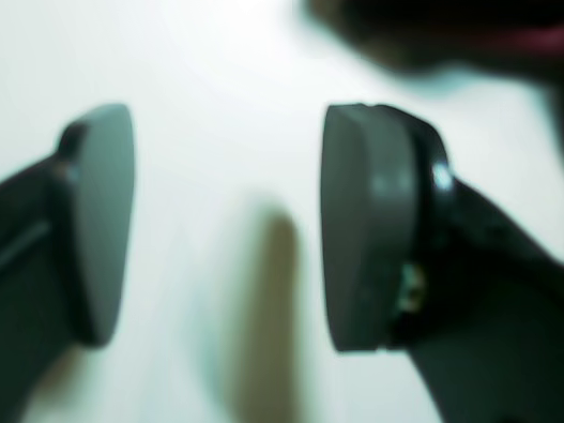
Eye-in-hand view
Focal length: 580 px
[INFO] lens-to-pixel (414, 205) distance: 8.4 cm
[INFO] pixel (461, 330) depth estimate: 8.5 cm
[INFO] range to pixel (61, 115): 13.6 cm
[INFO] range pixel (418, 138) to pixel (66, 200): 5.2 cm
[INFO] camera depth of pixel (511, 31): 14.1 cm
[INFO] pixel (418, 138) z distance from camera: 8.7 cm
